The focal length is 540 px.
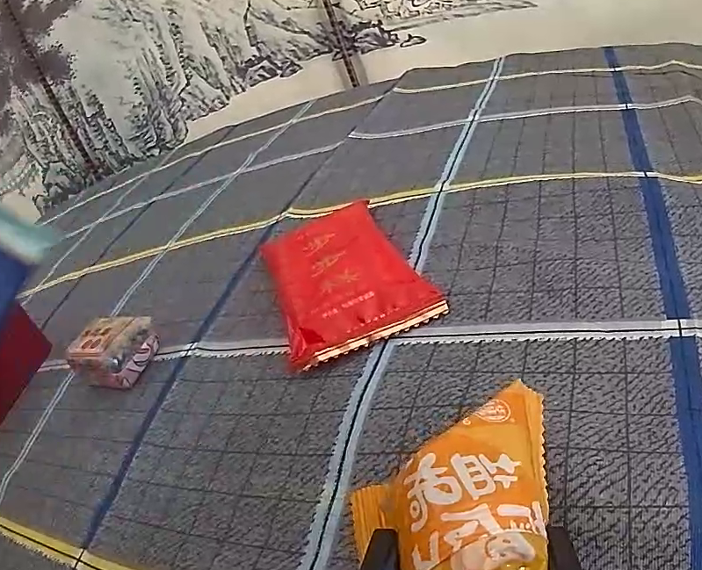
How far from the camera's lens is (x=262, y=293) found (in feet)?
0.865

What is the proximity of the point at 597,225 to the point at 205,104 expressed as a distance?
27.29 inches

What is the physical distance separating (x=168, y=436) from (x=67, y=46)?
2.643ft

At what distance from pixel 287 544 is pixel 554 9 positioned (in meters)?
0.614

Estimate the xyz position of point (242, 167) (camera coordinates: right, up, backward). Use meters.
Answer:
(-0.098, 0.105, -0.465)

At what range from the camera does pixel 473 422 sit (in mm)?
112

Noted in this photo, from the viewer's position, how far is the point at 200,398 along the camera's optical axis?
21.7 centimetres

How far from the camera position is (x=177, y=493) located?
178 millimetres

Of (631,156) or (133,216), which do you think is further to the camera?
(133,216)

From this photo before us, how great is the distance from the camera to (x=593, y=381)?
0.485ft

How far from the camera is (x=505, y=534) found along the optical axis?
0.086 metres

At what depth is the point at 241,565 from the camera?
5.65 inches

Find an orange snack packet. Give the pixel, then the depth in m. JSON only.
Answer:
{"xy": [475, 501], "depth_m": 0.093}

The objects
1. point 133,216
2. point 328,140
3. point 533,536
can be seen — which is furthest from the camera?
point 133,216

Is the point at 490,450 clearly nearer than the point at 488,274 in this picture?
Yes

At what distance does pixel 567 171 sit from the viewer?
0.843 ft

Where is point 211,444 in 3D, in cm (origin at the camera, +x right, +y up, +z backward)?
(-5.4, -5.7, -19.1)

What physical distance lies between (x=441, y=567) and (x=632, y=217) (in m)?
0.179
